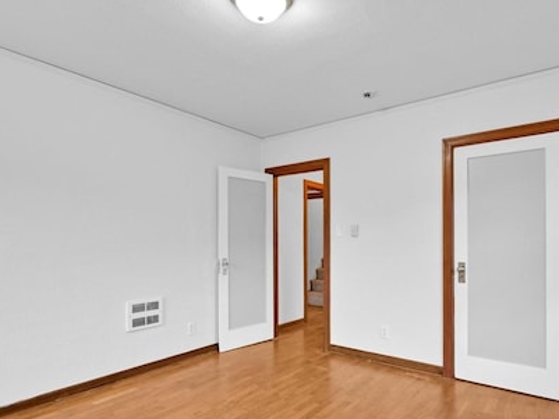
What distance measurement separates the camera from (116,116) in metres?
3.46

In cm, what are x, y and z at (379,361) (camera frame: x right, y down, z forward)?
(104, 158, 363)

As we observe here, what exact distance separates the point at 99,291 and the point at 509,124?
3.78 metres

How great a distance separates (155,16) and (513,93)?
283 centimetres

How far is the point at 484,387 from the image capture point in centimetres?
295

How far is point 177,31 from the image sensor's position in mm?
2551

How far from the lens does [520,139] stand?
3.02m

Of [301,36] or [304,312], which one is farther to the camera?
[304,312]

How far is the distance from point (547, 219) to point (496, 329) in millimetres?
991

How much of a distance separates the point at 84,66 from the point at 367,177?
2.74 metres

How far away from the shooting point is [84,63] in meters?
3.02

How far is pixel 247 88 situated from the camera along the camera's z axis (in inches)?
135

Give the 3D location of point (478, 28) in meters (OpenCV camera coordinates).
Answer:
(1.30, -1.17, 2.45)

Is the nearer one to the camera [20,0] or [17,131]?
[20,0]

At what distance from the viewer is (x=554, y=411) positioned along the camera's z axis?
8.19ft

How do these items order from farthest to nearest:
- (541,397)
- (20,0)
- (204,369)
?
(204,369) → (541,397) → (20,0)

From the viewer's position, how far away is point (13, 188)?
279 centimetres

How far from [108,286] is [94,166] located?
1.05 m

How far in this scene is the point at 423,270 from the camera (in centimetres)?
342

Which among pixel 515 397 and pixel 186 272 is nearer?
pixel 515 397

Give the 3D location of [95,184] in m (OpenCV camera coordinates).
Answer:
(-1.59, -0.20, 3.26)

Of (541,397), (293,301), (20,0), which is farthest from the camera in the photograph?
(293,301)

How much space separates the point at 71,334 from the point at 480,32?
3.78 m
